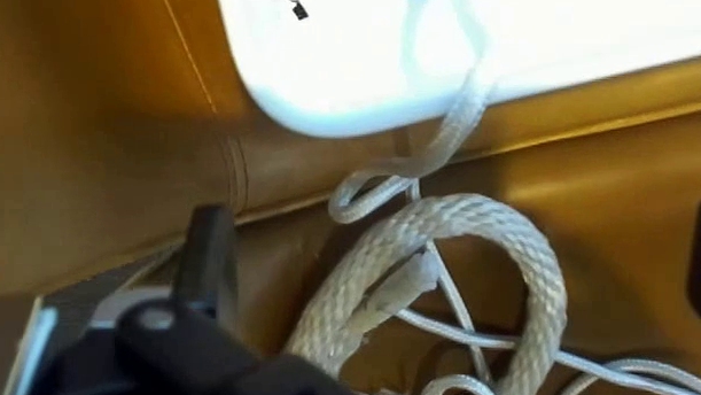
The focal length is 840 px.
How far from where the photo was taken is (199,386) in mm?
101

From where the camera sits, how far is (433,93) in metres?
0.234

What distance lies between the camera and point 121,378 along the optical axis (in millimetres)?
111

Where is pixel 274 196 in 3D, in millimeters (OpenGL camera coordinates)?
(-34, 0, -374)

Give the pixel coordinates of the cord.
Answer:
(465,109)

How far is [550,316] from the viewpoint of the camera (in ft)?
1.343

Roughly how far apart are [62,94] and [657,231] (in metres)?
0.289

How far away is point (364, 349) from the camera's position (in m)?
0.413

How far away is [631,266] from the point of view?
1.368 feet

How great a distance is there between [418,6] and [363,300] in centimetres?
13.7

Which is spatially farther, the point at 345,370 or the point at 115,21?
the point at 345,370

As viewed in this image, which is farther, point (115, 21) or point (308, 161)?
point (308, 161)

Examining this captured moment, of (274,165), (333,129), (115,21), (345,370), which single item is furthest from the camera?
(345,370)

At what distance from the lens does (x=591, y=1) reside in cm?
37.5

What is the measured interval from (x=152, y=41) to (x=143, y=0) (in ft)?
0.067

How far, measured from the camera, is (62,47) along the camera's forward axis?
0.264 m

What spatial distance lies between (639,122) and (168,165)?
0.224 m

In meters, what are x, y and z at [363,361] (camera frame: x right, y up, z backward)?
(0.006, -0.079, -0.415)
